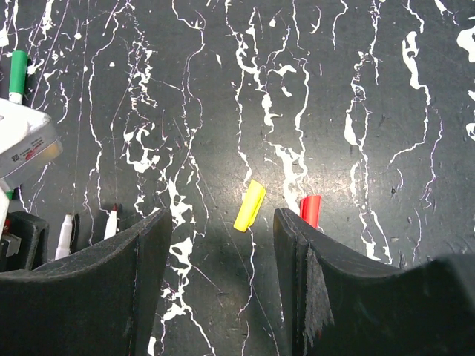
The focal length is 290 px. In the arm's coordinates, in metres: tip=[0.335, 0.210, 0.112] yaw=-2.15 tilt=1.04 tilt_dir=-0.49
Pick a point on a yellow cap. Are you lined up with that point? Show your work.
Yellow cap: at (256, 192)
Spot straight below the gripper: (240, 218)
Error right in the picture ≈ 0.013 m
Error up in the picture ≈ 0.020 m
Picture right, in the arm's axes = (cos(yaw), sin(yaw)) = (cos(-2.15), sin(-2.15)) = (-0.547, -0.837)
Picture up, in the arm's axes = (-sin(yaw), cos(yaw)) = (0.837, -0.547)
Move = error right × picture right + error up × picture up = 0.013 × (-0.547, -0.837) + 0.020 × (0.837, -0.547) = (0.010, -0.022) m
Target = tip + move = (0.335, 0.210) + (0.010, -0.022) = (0.345, 0.188) m
Length of the move = √(0.010² + (-0.022)²) = 0.024 m
Lined up (within 0.02 m)? 0.024 ≥ 0.02, so no
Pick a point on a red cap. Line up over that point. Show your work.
Red cap: at (310, 203)
Spot straight below the gripper: (240, 218)
Error right in the picture ≈ 0.056 m
Error up in the picture ≈ 0.011 m
Picture right, in the arm's axes = (cos(yaw), sin(yaw)) = (cos(-2.15), sin(-2.15)) = (-0.547, -0.837)
Picture up, in the arm's axes = (-sin(yaw), cos(yaw)) = (0.837, -0.547)
Move = error right × picture right + error up × picture up = 0.056 × (-0.547, -0.837) + 0.011 × (0.837, -0.547) = (-0.021, -0.053) m
Target = tip + move = (0.335, 0.210) + (-0.021, -0.053) = (0.314, 0.157) m
Length of the move = √((-0.021)² + (-0.053)²) = 0.057 m
Lined up already (within 0.02 m)? 0.057 ≥ 0.02, so no
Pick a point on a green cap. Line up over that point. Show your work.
Green cap: at (18, 57)
Spot straight below the gripper: (240, 218)
Error right in the picture ≈ -0.209 m
Error up in the picture ≈ 0.152 m
Picture right, in the arm's axes = (cos(yaw), sin(yaw)) = (cos(-2.15), sin(-2.15)) = (-0.547, -0.837)
Picture up, in the arm's axes = (-sin(yaw), cos(yaw)) = (0.837, -0.547)
Move = error right × picture right + error up × picture up = -0.209 × (-0.547, -0.837) + 0.152 × (0.837, -0.547) = (0.242, 0.092) m
Target = tip + move = (0.335, 0.210) + (0.242, 0.092) = (0.577, 0.302) m
Length of the move = √(0.242² + 0.092²) = 0.259 m
Lined up already (within 0.02 m)? 0.259 ≥ 0.02, so no
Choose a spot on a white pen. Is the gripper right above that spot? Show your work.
White pen: at (63, 241)
Spot straight below the gripper: (240, 218)
Error right in the picture ≈ -0.158 m
Error up in the picture ≈ -0.020 m
Picture right, in the arm's axes = (cos(yaw), sin(yaw)) = (cos(-2.15), sin(-2.15)) = (-0.547, -0.837)
Picture up, in the arm's axes = (-sin(yaw), cos(yaw)) = (0.837, -0.547)
Move = error right × picture right + error up × picture up = -0.158 × (-0.547, -0.837) + (-0.020) × (0.837, -0.547) = (0.070, 0.143) m
Target = tip + move = (0.335, 0.210) + (0.070, 0.143) = (0.405, 0.353) m
Length of the move = √(0.070² + 0.143²) = 0.159 m
Lined up (within 0.02 m)? 0.159 ≥ 0.02, so no
